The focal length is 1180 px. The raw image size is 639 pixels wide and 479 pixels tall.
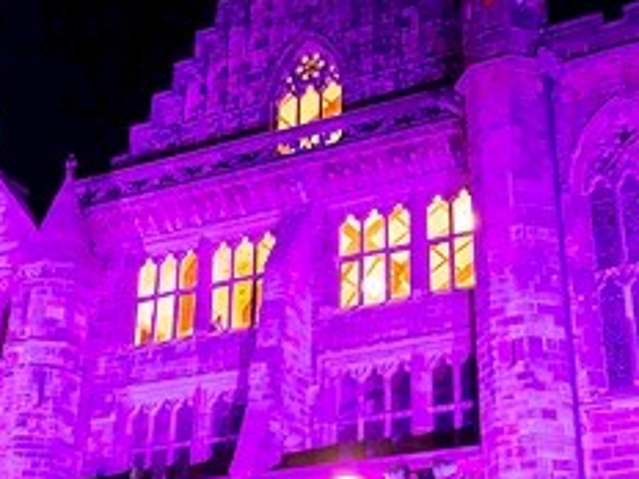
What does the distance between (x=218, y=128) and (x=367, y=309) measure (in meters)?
7.01

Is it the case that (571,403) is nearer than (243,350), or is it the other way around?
(571,403)

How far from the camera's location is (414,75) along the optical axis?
88.6ft

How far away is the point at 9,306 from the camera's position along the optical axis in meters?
29.4

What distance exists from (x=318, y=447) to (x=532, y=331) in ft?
19.0

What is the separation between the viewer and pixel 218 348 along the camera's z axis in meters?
26.5

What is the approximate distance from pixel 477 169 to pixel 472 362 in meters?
3.82

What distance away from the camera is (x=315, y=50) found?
94.5 feet

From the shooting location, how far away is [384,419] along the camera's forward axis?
2424cm

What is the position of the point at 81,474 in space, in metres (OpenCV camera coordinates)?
(-5.28, 5.18, 27.19)

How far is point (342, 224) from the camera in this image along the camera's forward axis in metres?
26.2

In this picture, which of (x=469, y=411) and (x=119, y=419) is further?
(x=119, y=419)

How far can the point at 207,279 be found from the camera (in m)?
27.6

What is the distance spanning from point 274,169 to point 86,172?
8073mm

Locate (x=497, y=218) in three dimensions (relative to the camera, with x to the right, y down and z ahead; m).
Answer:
(3.32, -0.39, 22.08)

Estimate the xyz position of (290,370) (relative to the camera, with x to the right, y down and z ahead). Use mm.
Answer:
(-576, 2645, 24653)

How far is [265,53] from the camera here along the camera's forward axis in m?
29.3

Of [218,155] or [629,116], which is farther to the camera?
[218,155]

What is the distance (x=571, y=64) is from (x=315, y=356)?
8.10m

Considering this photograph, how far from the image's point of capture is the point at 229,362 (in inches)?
1031

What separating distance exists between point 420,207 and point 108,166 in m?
9.56
